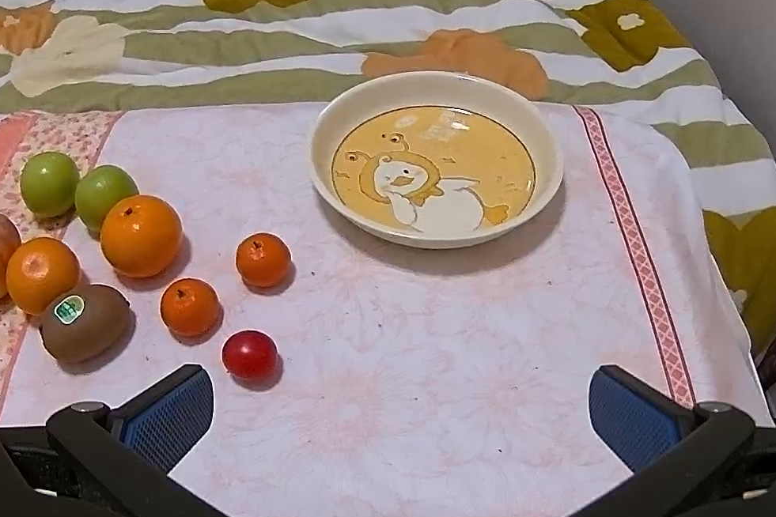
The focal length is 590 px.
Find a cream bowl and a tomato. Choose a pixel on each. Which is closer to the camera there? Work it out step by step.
Cream bowl: at (456, 92), depth ~ 51.6 cm
Tomato: at (249, 352), depth ~ 34.1 cm
Comparison: 34.1 < 51.6
Closer to the camera: tomato
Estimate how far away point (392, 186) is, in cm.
45.9
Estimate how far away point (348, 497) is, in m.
0.30
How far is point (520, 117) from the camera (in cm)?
49.1
